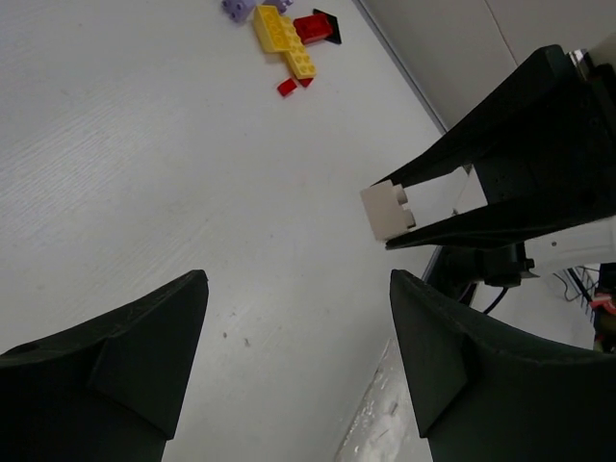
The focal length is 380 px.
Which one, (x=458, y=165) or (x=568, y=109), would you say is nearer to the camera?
(x=568, y=109)

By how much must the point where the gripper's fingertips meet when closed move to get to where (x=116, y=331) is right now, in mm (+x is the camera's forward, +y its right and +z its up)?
(-64, -39, -6)

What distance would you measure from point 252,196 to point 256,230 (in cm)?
4.2

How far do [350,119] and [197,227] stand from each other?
310 mm

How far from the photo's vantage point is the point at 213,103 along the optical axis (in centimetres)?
44.7

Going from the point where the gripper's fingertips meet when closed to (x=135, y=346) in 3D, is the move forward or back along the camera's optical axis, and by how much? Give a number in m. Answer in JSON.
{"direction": "back", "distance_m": 0.059}

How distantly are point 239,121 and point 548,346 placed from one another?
445mm

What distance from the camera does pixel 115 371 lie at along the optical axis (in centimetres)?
8.1

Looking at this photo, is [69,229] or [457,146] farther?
[69,229]

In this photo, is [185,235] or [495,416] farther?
[185,235]

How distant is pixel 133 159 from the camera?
38.0 cm

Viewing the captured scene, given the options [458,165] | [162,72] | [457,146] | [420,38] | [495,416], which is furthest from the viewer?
[420,38]

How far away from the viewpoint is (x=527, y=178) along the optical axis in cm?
21.2

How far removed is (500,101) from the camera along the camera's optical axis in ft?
0.626

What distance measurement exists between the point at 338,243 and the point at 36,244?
340 millimetres

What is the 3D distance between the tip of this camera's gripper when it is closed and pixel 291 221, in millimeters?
334

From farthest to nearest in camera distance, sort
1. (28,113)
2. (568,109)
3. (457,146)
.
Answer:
(28,113)
(457,146)
(568,109)

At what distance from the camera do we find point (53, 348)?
73mm

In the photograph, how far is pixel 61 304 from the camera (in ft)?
1.050

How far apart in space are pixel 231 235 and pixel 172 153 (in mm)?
109

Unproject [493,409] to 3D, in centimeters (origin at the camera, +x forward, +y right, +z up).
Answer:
(6.5, 3.2, -3.0)

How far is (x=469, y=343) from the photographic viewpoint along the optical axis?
76 mm

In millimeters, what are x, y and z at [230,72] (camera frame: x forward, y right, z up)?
(470, -101, 205)

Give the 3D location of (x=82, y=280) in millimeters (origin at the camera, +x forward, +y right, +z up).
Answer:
(333, -204, -39)

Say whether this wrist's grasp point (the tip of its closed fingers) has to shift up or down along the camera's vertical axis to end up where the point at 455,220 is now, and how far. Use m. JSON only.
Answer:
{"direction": "up", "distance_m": 0.025}

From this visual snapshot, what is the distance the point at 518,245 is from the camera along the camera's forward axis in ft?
1.745

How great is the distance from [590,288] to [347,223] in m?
0.814
